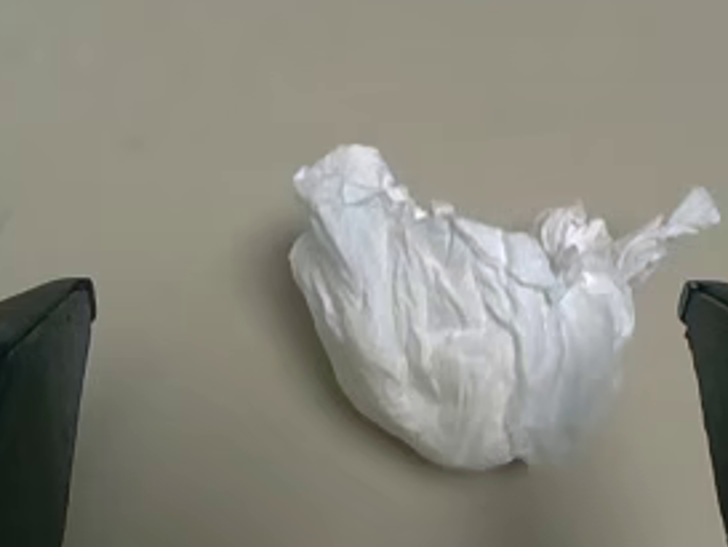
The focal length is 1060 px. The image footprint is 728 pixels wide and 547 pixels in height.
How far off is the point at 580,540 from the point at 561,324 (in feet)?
0.127

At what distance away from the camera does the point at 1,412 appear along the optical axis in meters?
0.090

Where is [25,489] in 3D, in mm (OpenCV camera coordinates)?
(-31, 20, 95)

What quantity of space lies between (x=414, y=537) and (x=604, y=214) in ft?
0.238

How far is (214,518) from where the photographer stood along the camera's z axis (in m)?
0.172

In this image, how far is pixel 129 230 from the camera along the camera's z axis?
19.8cm

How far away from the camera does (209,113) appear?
0.692 ft

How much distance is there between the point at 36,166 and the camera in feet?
0.670

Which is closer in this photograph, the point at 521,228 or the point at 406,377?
the point at 406,377

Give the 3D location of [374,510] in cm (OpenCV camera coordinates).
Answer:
(0.2, 3.9, 17.4)

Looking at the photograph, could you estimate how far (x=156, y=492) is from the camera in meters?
0.174

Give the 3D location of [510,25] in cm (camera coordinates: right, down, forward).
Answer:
(3.1, -5.3, 22.4)

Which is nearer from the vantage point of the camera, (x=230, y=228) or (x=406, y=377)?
(x=406, y=377)

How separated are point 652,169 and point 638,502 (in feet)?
0.220

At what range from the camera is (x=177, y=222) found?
19.9cm

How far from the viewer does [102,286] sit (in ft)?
0.630

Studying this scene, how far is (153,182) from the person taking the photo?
0.666 ft

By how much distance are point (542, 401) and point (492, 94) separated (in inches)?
3.19

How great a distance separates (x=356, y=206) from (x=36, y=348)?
65mm

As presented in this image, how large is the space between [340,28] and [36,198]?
0.073m
